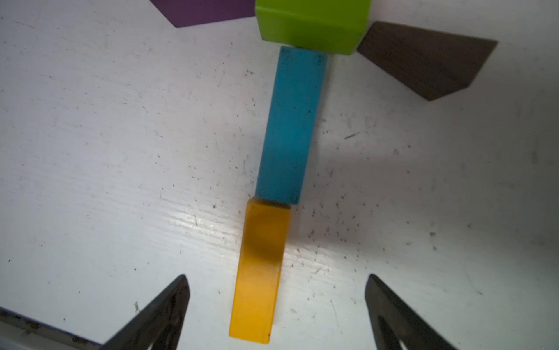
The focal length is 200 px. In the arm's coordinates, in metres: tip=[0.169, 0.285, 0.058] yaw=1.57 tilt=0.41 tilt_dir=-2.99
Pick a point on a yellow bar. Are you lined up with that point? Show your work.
Yellow bar: at (260, 272)
Where the gripper would land: (282, 252)
Offset right in the image ~ -0.015 m
Offset up in the image ~ -0.014 m
Image right, in the arm's axes = (cos(yaw), sin(yaw)) = (cos(1.57), sin(1.57)) = (0.001, 1.000)
Image up, in the arm's axes = (-sin(yaw), cos(yaw)) = (-1.000, 0.001)
Move = offset right * image right + offset up * image up = -0.015 * (0.001, 1.000) + (-0.014) * (-1.000, 0.001) = (0.014, -0.015) m
Goal = tip + move = (0.169, 0.285) + (0.014, -0.015) = (0.183, 0.270) m
Distance to move = sqrt(0.014**2 + (-0.015)**2) = 0.021 m
Lined up (within 0.02 m)? 0.021 >= 0.02, so no
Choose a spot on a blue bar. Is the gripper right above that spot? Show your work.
Blue bar: at (292, 124)
Where the gripper would land: (282, 252)
Offset right in the image ~ 0.005 m
Offset up in the image ~ 0.077 m
Image right, in the arm's axes = (cos(yaw), sin(yaw)) = (cos(1.57), sin(1.57)) = (0.001, 1.000)
Image up, in the arm's axes = (-sin(yaw), cos(yaw)) = (-1.000, 0.001)
Move = offset right * image right + offset up * image up = 0.005 * (0.001, 1.000) + 0.077 * (-1.000, 0.001) = (-0.077, 0.005) m
Goal = tip + move = (0.169, 0.285) + (-0.077, 0.005) = (0.092, 0.290) m
Distance to move = sqrt((-0.077)**2 + 0.005**2) = 0.077 m
Lined up (within 0.02 m)? 0.077 >= 0.02, so no
